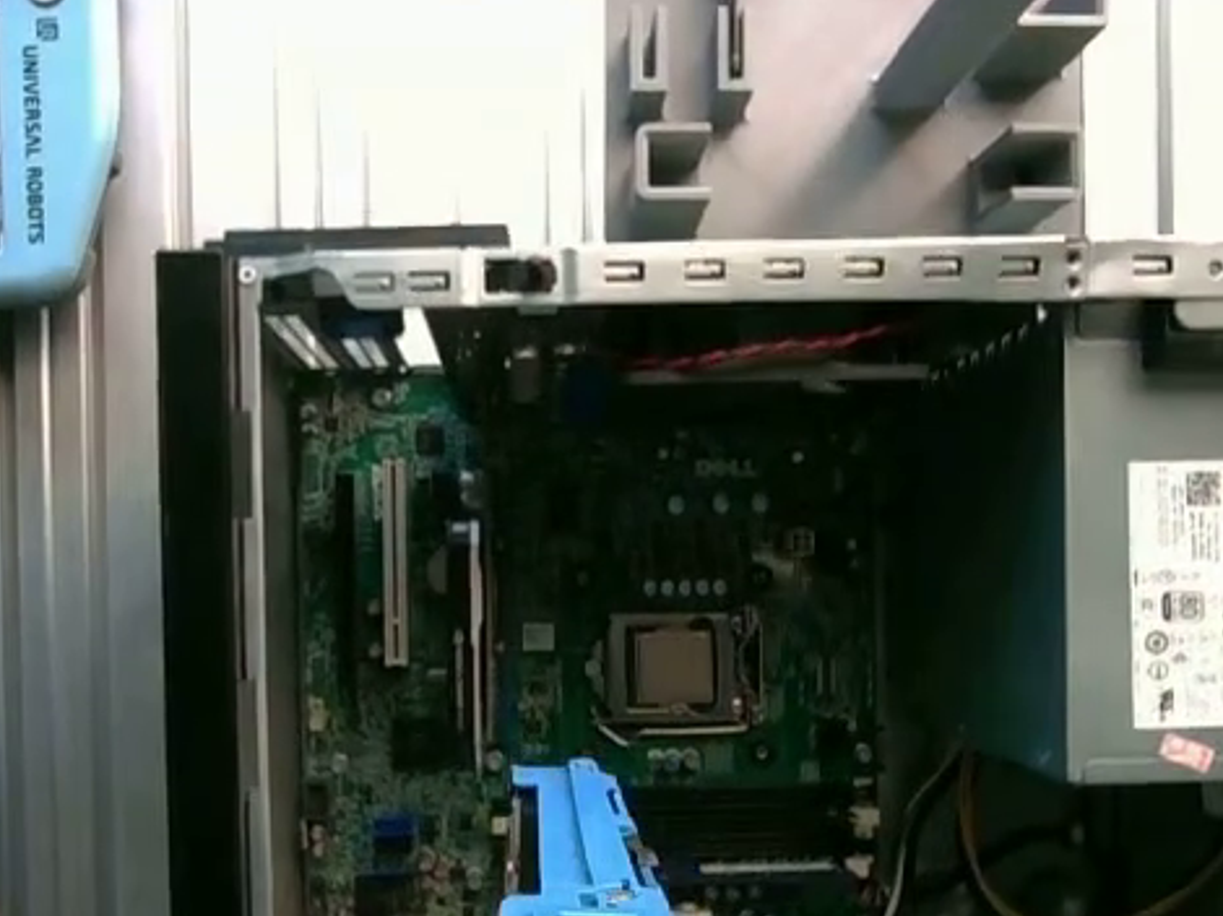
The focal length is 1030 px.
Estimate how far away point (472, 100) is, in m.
0.45
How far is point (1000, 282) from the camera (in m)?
0.28
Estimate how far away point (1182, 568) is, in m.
0.30
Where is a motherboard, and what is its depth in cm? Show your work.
Location: (631, 581)
Edge pixels: (306, 661), (876, 653)
Size in the image = √((876 − 306)² + (661 − 653)²) = 570 px
Physical size ≈ 24.2 cm
Depth = focal length × physical size / size in the image = 1030 × 24.2 / 570 = 43.7 cm
